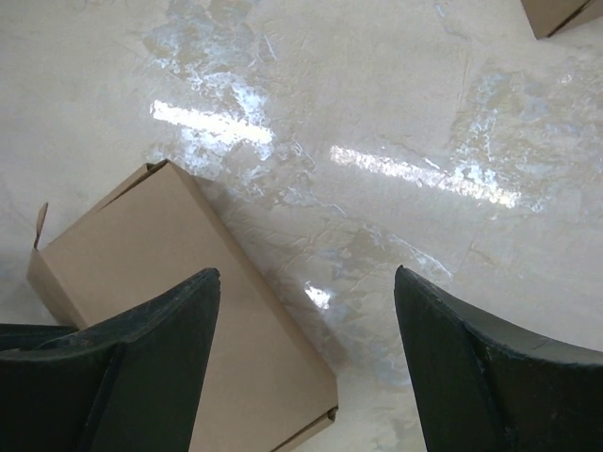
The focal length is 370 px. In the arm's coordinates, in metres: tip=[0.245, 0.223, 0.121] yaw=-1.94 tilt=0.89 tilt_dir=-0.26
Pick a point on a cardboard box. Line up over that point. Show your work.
Cardboard box: pixel (268, 395)
Where the gripper would land: (328, 258)
Error right in the picture: about -0.029 m
Error up in the picture: about -0.075 m
Picture right, in the arm's axes = (cos(yaw), sin(yaw)) = (cos(-1.94), sin(-1.94)) = (-0.361, -0.933)
Picture up, in the arm's axes = (-sin(yaw), cos(yaw)) = (0.933, -0.361)
Move = error right * picture right + error up * picture up = -0.029 * (-0.361, -0.933) + (-0.075) * (0.933, -0.361) = (-0.060, 0.054) m
Goal = tip + move = (0.245, 0.223) + (-0.060, 0.054) = (0.185, 0.277) m
Distance to move = sqrt((-0.060)^2 + 0.054^2) = 0.081 m
Lined up already (within 0.02 m)? 0.081 >= 0.02, so no
